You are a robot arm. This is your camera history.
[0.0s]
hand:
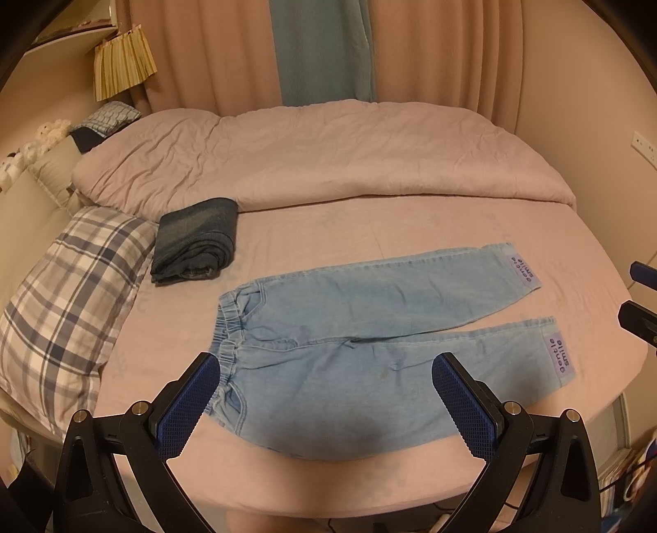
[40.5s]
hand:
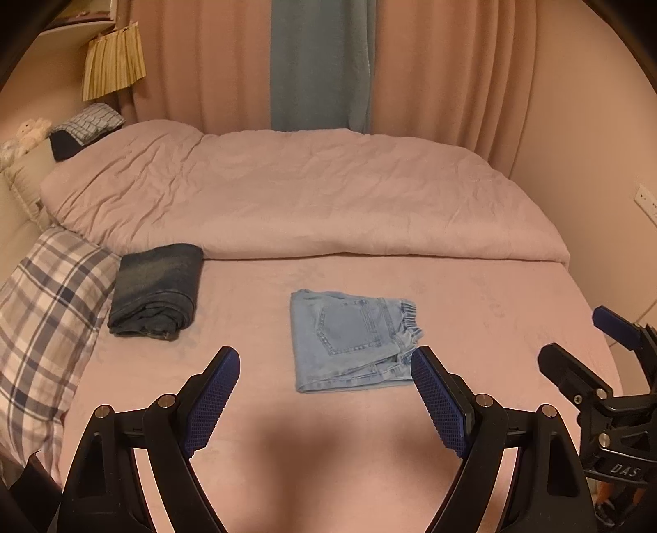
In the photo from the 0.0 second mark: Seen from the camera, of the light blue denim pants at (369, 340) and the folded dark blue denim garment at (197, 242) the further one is the folded dark blue denim garment.
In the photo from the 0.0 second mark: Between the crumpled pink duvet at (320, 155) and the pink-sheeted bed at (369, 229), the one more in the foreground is the pink-sheeted bed.
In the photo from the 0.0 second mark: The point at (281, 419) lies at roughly 33.1 centimetres from the camera.
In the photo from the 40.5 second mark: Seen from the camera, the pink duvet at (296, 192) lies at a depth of 66.9 centimetres.
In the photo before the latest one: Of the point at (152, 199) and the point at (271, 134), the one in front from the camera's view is the point at (152, 199).
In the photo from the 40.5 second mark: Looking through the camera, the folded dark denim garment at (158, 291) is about 40.8 centimetres away.
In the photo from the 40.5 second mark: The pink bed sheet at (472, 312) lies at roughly 50.6 centimetres from the camera.
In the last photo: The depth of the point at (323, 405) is 37.3 centimetres.
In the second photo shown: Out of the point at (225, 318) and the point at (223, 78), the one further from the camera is the point at (223, 78).
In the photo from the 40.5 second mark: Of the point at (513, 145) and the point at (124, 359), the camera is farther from the point at (513, 145).
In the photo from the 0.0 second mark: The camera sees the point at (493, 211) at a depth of 60.3 centimetres.
